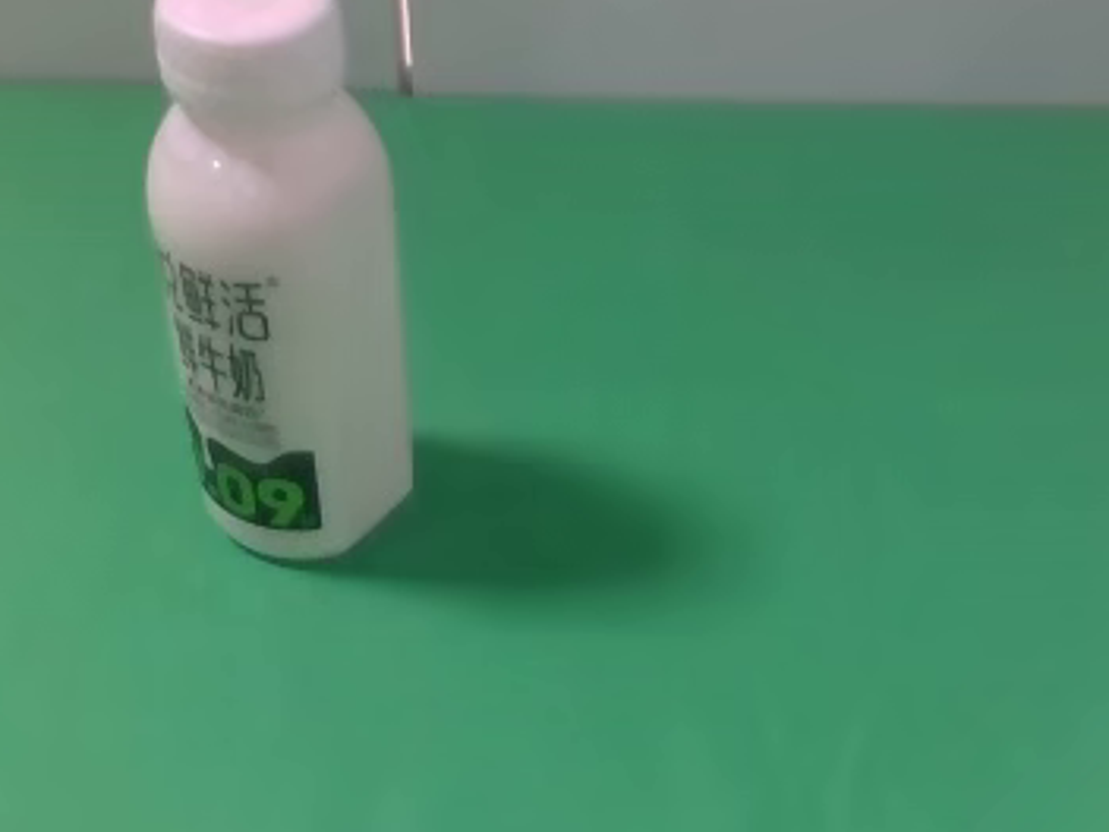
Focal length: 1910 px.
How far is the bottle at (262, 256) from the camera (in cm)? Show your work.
Real size ≈ 5.5 cm
Edges: (160, 264), (396, 246)
Size in pixels = √((396 − 160)² + (264 − 246)²) = 237 px
Depth = focal length × real size / size in pixels = 1910 × 5.5 / 237 = 44.3 cm
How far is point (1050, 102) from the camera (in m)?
0.650
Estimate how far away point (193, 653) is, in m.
0.486
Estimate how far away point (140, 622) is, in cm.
49.4
